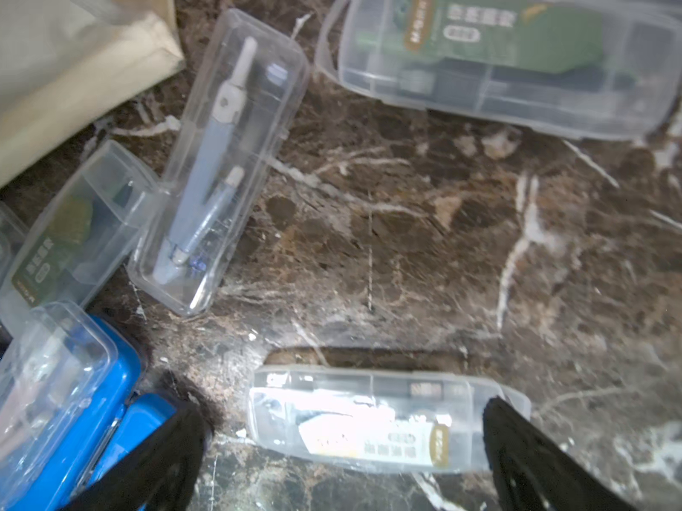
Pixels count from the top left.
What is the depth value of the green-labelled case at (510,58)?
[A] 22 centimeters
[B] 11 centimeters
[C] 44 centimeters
B
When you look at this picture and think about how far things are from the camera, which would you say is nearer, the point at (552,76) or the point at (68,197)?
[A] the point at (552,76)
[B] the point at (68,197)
A
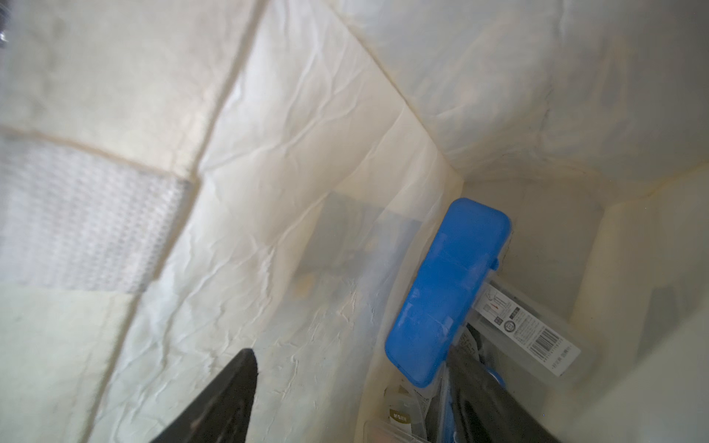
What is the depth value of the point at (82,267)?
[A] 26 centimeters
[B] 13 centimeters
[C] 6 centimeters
C
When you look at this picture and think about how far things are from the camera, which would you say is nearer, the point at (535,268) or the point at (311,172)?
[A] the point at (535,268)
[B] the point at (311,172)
B
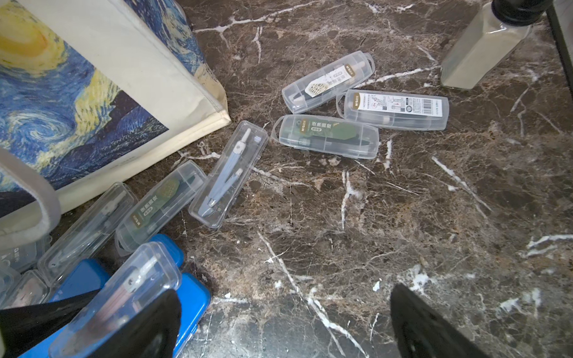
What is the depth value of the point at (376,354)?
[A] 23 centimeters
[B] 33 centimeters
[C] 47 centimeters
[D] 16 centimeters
A
